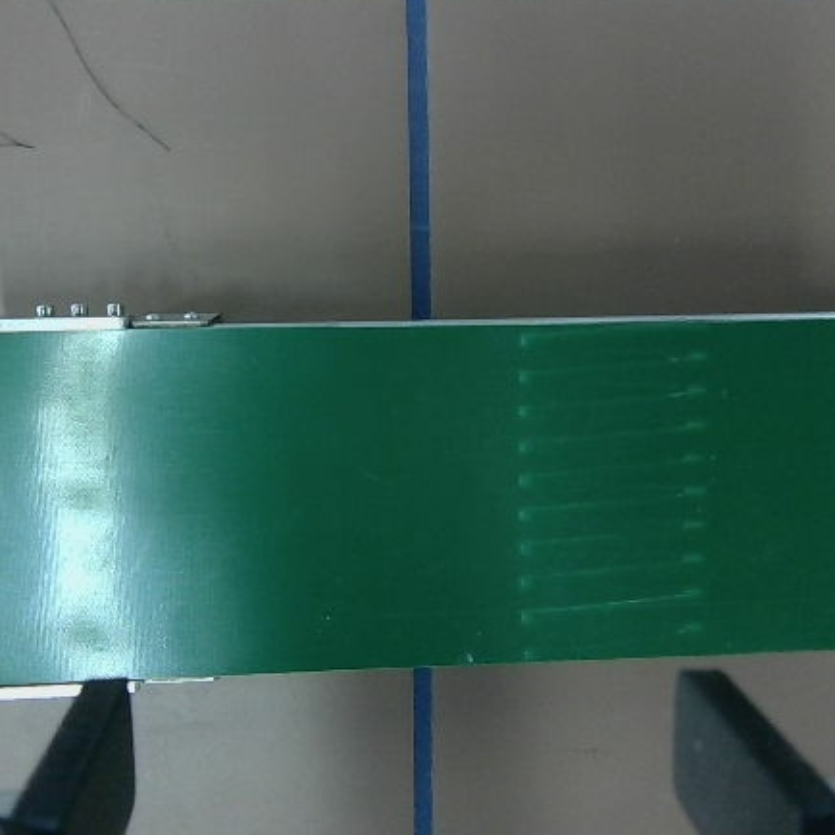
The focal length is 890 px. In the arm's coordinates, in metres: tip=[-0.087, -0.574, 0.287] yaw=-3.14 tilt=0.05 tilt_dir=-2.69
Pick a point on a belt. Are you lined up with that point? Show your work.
Belt: pixel (379, 489)
Where the gripper would land: (331, 469)
Error right in the image ≈ 0.020 m
Error up in the image ≈ -0.009 m
Image right, in the arm's axes = (cos(yaw), sin(yaw)) = (cos(-3.14), sin(-3.14)) = (-1.000, -0.002)
Image up, in the arm's axes = (-sin(yaw), cos(yaw)) = (0.002, -1.000)
Move = error right × image right + error up × image up = 0.020 × (-1.000, -0.002) + (-0.009) × (0.002, -1.000) = (-0.020, 0.009) m
New position = tip + move = (-0.087, -0.574) + (-0.020, 0.009) = (-0.107, -0.565) m
Length of the move = √((-0.020)² + 0.009²) = 0.022 m
Lined up (within 0.02 m)? 0.022 ≥ 0.02, so no
